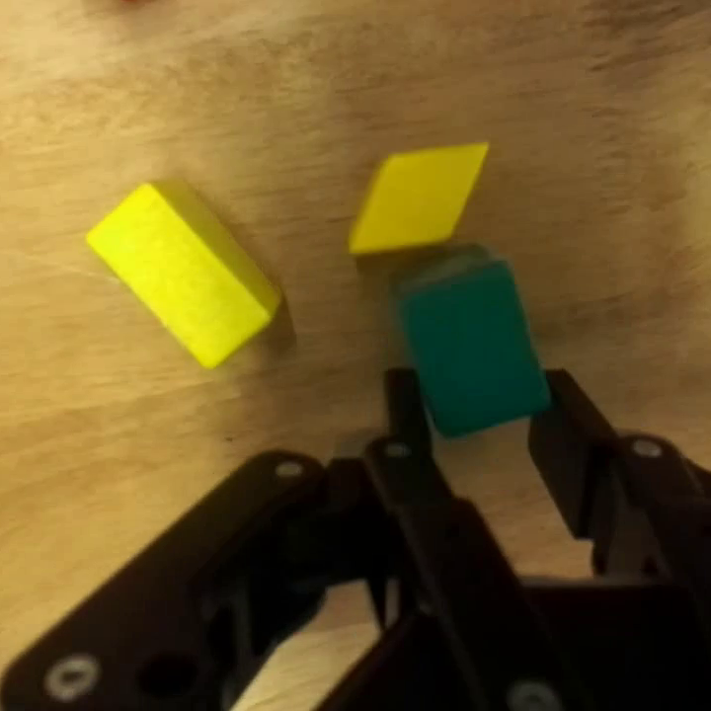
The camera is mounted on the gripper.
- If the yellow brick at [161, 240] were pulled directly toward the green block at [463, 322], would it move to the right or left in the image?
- Right.
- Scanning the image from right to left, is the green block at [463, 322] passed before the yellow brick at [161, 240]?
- Yes.
